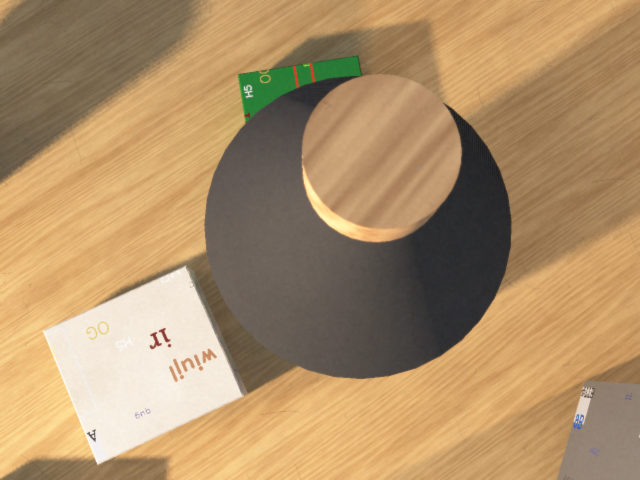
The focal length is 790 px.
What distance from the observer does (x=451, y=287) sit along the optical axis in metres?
0.197

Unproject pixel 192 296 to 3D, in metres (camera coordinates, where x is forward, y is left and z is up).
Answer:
(0.427, 0.069, -0.031)

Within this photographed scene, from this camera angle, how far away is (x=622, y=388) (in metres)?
0.392

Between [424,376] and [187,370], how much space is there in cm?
13.3

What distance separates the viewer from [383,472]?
0.440m

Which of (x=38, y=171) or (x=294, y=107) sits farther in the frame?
(x=38, y=171)

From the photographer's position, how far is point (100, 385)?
0.420 metres

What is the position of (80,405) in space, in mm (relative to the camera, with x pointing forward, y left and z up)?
(418, 127, -88)

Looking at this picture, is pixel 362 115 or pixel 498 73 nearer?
pixel 362 115

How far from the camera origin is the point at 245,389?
0.443 metres

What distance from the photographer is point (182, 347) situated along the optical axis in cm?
42.3

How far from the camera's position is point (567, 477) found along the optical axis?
42.5cm

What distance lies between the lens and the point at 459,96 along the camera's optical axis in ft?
1.555

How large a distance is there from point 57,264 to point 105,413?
0.095 metres

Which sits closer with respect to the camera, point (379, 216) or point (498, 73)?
point (379, 216)

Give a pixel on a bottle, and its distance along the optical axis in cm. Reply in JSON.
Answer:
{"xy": [357, 226], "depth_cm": 14.7}

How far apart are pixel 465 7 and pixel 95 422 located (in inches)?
12.72

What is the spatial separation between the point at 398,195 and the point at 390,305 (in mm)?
49
